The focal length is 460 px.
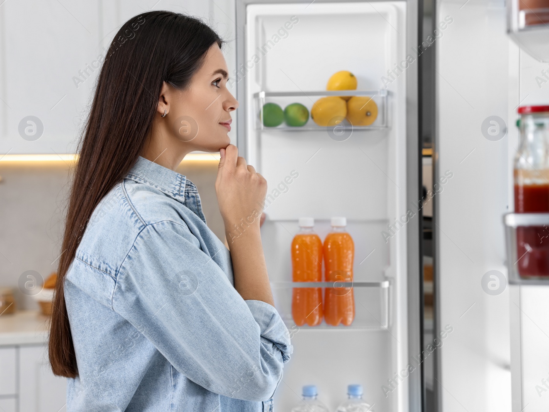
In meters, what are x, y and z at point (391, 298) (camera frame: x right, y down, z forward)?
(0.30, 0.24, 1.21)

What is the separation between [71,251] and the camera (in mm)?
628

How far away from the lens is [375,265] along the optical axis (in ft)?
4.11

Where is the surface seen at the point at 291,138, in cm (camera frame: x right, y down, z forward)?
(4, -18, 125)

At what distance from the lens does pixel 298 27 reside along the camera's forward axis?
123 centimetres

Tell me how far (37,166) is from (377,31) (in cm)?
131

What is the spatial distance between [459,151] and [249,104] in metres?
0.54

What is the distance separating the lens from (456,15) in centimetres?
113

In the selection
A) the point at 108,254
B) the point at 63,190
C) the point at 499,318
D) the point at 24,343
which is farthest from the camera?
the point at 63,190

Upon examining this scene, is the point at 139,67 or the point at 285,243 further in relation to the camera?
the point at 285,243

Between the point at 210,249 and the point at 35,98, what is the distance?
1.05 meters

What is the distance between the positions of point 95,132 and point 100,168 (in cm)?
7

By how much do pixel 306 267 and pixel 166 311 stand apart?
0.71 m

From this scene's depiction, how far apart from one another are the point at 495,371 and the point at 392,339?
25 cm

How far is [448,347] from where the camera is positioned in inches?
45.1

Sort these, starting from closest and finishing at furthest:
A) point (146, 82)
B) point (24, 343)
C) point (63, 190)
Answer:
1. point (146, 82)
2. point (24, 343)
3. point (63, 190)

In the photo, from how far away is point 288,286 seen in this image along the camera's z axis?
116 centimetres

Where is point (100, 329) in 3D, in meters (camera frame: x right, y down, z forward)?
(-0.21, 0.15, 0.57)

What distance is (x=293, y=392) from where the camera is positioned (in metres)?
1.25

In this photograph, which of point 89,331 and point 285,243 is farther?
point 285,243

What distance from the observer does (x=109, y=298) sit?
53 centimetres

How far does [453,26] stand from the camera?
1135mm

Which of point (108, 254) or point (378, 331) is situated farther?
point (378, 331)
